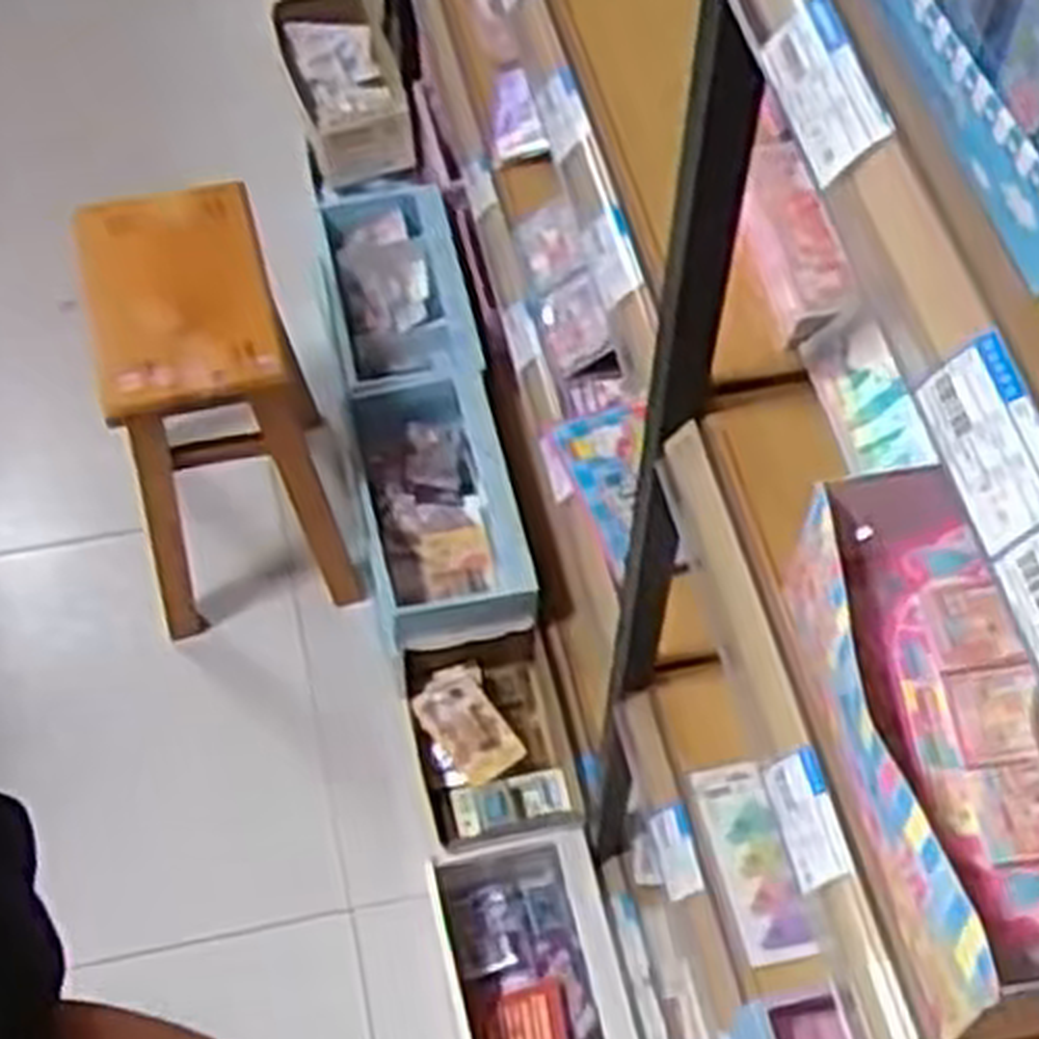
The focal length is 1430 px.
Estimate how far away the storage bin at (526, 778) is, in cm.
169.3
